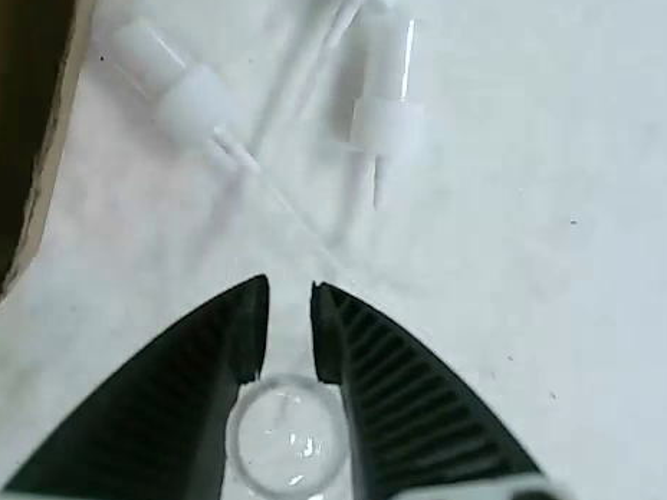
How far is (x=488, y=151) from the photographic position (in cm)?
21.5

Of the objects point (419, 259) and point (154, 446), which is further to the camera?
point (419, 259)

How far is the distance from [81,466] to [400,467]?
1.70 inches

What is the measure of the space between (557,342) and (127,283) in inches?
5.97

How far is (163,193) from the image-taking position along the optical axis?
20.6 cm

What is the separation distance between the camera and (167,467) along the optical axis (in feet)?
0.294

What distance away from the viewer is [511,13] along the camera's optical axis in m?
0.209

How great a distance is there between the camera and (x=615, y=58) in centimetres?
21.8

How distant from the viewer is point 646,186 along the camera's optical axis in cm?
22.9

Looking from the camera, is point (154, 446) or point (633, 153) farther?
point (633, 153)

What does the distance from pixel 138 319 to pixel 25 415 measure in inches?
1.90

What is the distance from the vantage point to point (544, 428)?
0.242m

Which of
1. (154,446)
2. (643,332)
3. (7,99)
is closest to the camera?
(154,446)

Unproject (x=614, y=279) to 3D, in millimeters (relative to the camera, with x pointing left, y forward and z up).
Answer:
(-101, 235, -11)

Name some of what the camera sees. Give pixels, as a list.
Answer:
- clear bottle (283, 454)

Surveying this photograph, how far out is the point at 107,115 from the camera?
0.201 meters

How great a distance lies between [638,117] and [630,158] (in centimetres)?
1.4

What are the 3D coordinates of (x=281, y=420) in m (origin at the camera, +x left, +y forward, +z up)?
(0.018, 0.227, -0.059)
